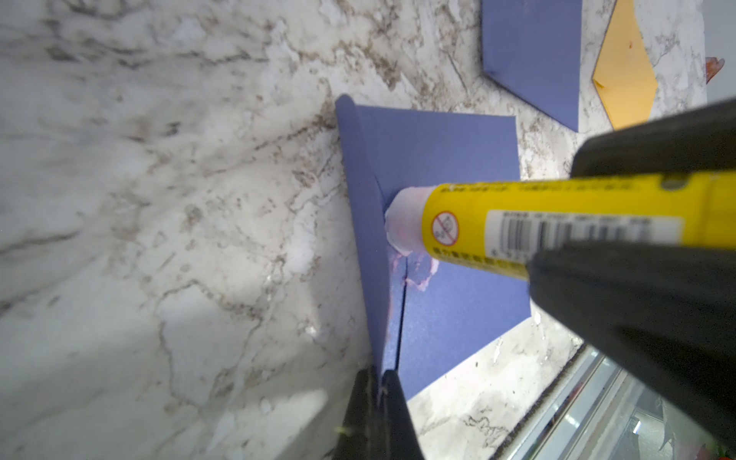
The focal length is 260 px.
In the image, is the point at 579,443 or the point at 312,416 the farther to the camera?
the point at 579,443

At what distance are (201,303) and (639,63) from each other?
0.39 m

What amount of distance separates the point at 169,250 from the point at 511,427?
0.18 meters

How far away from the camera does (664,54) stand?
0.958ft

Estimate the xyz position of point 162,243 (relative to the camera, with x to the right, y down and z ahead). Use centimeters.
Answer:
(-5.4, 0.2, 6.6)

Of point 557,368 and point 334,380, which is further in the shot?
point 557,368

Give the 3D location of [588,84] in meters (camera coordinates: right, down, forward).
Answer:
(0.163, -0.106, 0.194)

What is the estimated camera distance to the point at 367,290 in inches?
3.67

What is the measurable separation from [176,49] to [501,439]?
210mm

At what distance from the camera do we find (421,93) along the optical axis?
0.360 ft

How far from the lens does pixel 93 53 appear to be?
5.9 cm

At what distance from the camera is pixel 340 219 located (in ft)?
0.30

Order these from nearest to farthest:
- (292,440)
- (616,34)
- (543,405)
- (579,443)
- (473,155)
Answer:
(292,440)
(473,155)
(543,405)
(579,443)
(616,34)

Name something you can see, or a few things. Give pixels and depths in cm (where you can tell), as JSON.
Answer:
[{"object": "glue stick", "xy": [478, 223]}, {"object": "blue envelope", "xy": [437, 159], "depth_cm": 11.0}]

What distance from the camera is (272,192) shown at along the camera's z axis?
0.261 ft

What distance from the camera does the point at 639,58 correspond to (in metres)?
0.25

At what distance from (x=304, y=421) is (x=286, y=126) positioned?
0.09 metres

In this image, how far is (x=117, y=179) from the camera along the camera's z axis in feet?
0.20
